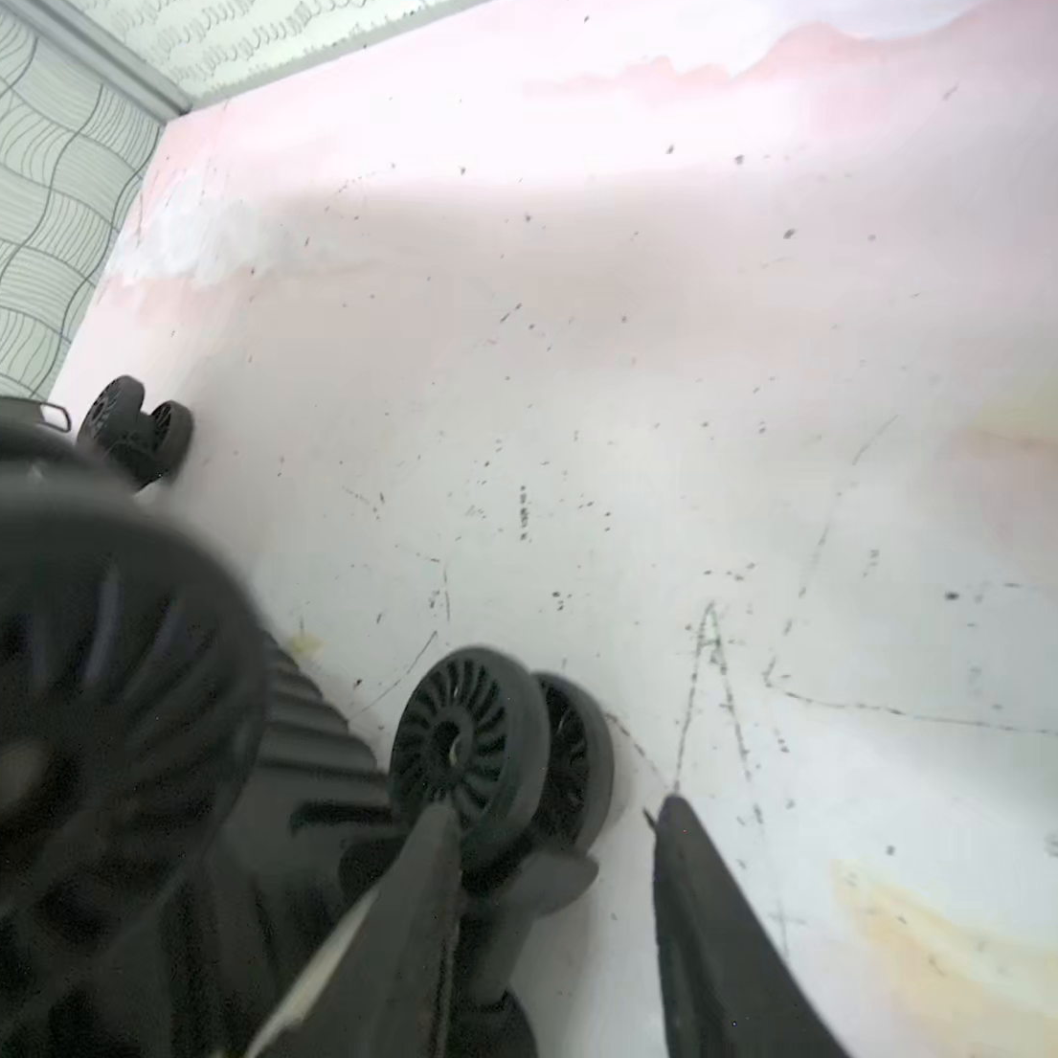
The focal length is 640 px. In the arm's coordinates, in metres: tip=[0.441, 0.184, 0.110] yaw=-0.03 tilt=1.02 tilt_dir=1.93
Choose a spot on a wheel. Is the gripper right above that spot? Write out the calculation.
Wheel: at (467, 756)
Where the gripper would land: (733, 830)
Gap right in the picture: about -0.048 m
Gap up in the picture: about 0.015 m
Picture right, in the arm's axes = (cos(yaw), sin(yaw)) = (cos(-0.03), sin(-0.03)) = (1.000, -0.030)
Picture up, in the arm's axes = (-sin(yaw), cos(yaw)) = (0.030, 1.000)
Move = gap right * picture right + gap up * picture up = -0.048 * (1.000, -0.030) + 0.015 * (0.030, 1.000) = (-0.048, 0.016) m
New position = tip + move = (0.441, 0.184) + (-0.048, 0.016) = (0.393, 0.200) m
Distance to move = sqrt((-0.048)^2 + 0.016^2) = 0.051 m
Lined up (within 0.02 m)? 0.051 >= 0.02, so no
